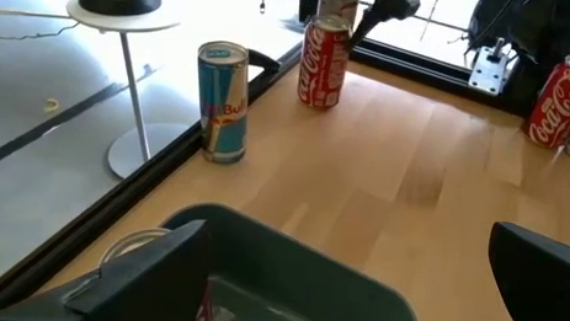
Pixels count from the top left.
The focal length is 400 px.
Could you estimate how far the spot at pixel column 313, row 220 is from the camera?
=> Approximately 429 mm.
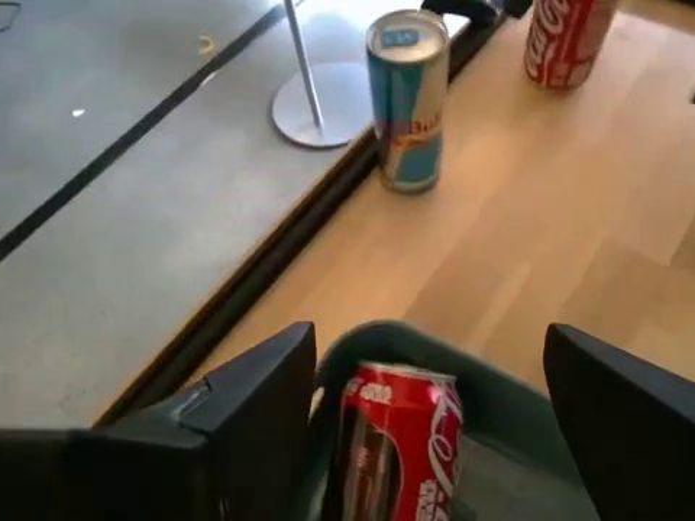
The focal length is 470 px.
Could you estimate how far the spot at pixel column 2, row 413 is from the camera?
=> Approximately 1264 mm.
